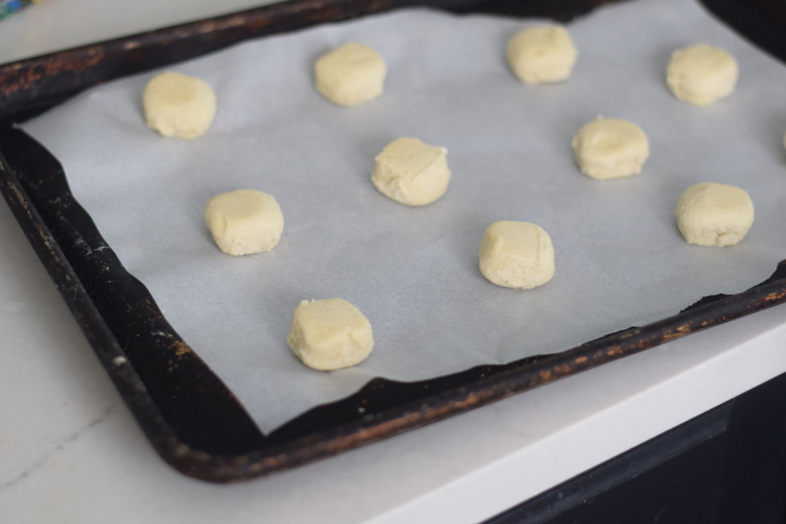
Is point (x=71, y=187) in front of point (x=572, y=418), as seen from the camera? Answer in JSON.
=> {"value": false}
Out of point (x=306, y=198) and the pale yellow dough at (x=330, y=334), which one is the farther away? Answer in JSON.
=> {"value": "point (x=306, y=198)"}
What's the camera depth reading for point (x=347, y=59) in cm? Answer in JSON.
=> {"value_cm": 71.2}
